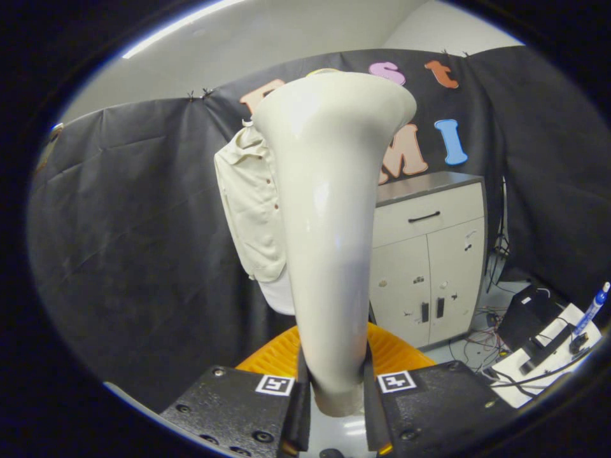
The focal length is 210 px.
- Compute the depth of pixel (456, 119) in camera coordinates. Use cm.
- The depth is 76.0 cm.
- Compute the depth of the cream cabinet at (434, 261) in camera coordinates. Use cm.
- The depth is 63.3 cm.
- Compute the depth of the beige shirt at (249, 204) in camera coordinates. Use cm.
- The depth is 72.1 cm.
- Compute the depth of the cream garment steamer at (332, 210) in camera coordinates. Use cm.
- The depth is 7.3 cm.
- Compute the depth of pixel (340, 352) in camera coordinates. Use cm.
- The depth is 7.8 cm.
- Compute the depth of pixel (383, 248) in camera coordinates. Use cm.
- The depth is 64.5 cm.
